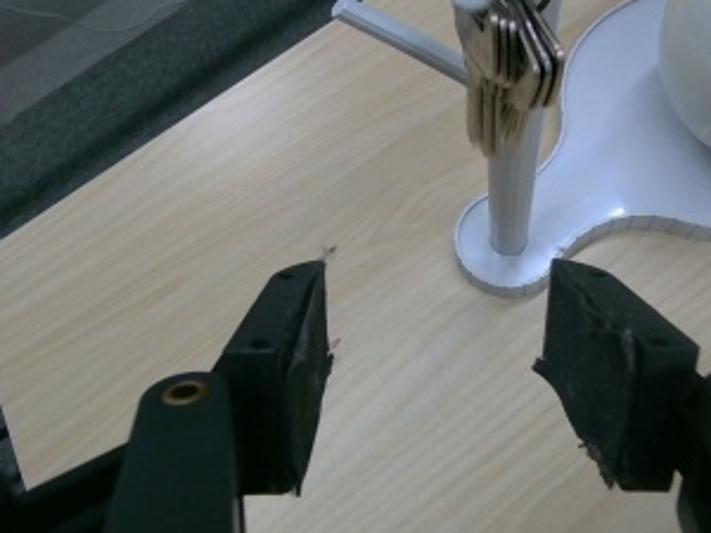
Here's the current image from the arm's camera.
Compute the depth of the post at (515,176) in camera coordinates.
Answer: 202 millimetres.
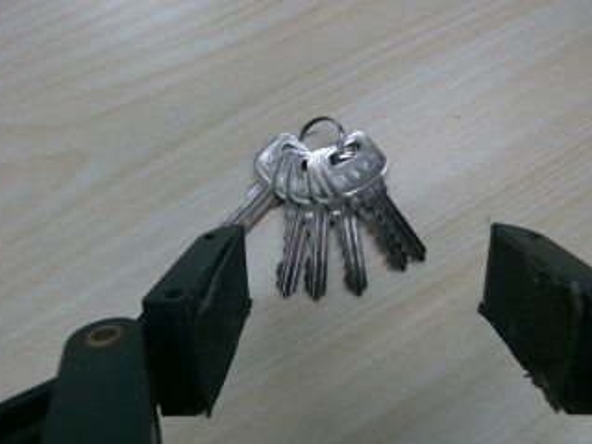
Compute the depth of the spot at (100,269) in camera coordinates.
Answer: 148 millimetres.
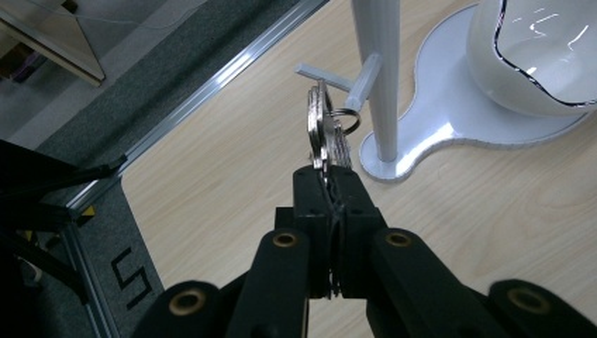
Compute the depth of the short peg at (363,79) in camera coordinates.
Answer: 126 millimetres.
